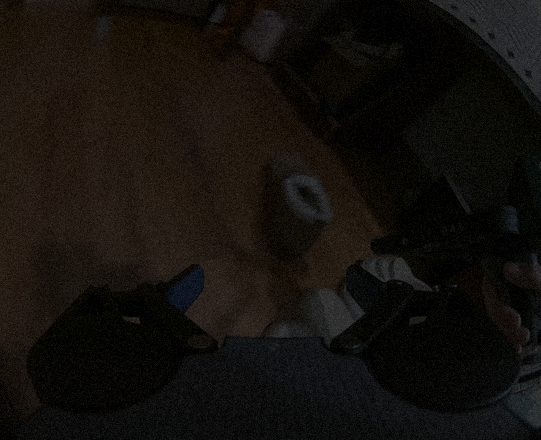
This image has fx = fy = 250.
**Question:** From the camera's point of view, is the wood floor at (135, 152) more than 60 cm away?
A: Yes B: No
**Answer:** B

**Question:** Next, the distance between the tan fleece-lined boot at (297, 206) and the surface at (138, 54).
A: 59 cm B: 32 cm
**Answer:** A

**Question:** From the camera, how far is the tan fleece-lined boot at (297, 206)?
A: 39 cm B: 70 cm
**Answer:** A

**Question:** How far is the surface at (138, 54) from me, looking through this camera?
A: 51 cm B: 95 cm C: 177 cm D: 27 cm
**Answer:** A

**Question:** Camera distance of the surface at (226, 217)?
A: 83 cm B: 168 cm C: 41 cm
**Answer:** C

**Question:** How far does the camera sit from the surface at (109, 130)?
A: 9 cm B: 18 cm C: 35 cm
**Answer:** C

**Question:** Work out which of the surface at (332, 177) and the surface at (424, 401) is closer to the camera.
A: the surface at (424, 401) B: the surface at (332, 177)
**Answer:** A

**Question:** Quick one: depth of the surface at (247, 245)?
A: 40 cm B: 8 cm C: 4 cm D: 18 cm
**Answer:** A

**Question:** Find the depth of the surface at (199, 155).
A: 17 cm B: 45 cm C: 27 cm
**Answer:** B

